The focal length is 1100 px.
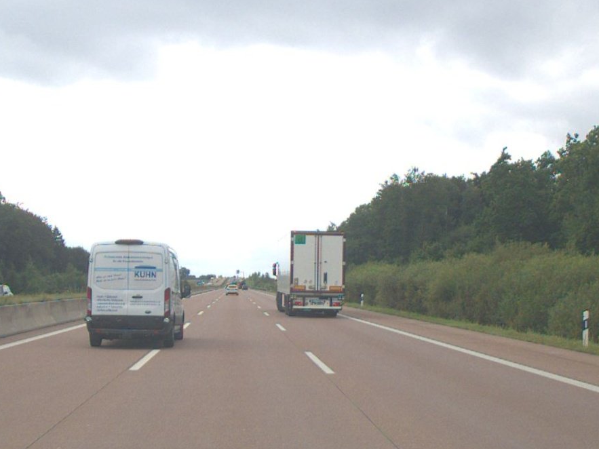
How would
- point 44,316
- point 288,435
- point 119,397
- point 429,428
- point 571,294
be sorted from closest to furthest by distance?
point 288,435, point 429,428, point 119,397, point 44,316, point 571,294

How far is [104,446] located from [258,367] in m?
9.76

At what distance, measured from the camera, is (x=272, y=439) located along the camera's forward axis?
10.7 meters

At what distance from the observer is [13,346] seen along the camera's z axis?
25.6m

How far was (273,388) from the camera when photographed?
16.0m

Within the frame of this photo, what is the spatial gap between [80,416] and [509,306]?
130 ft

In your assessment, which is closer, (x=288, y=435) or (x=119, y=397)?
(x=288, y=435)

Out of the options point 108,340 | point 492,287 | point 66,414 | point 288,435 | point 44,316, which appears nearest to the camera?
point 288,435

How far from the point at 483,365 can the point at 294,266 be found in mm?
29402

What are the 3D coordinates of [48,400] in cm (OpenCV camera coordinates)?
(-326, 218, 1403)

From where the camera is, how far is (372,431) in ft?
37.5

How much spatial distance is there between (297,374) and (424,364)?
349cm

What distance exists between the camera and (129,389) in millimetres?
15559

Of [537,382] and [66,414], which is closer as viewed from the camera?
[66,414]

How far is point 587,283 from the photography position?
42.5m

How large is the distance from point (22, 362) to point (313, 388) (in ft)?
23.2

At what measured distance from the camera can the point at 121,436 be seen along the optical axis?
35.5ft

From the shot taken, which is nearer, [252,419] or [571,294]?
[252,419]

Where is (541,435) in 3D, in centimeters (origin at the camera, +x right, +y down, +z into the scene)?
(255, 212, 1154)

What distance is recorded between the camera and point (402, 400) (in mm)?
14569

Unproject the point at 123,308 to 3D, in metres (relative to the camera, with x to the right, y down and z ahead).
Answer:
(-3.74, 1.72, 23.16)

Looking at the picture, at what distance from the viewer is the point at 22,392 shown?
15058 mm

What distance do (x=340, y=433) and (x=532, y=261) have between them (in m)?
43.0
